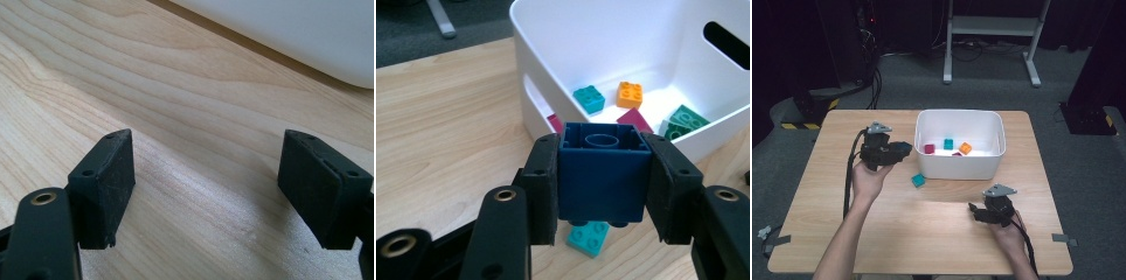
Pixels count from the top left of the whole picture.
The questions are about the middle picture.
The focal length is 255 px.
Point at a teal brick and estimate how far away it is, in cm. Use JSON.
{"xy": [588, 99], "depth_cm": 32.6}
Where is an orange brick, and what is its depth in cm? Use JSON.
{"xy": [630, 94], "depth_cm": 34.7}
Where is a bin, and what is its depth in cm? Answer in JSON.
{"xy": [528, 44], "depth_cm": 18.0}
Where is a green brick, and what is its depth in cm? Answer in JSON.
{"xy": [684, 120], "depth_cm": 34.1}
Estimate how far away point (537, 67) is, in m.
0.181
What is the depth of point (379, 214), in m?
0.242
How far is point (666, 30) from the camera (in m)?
0.350
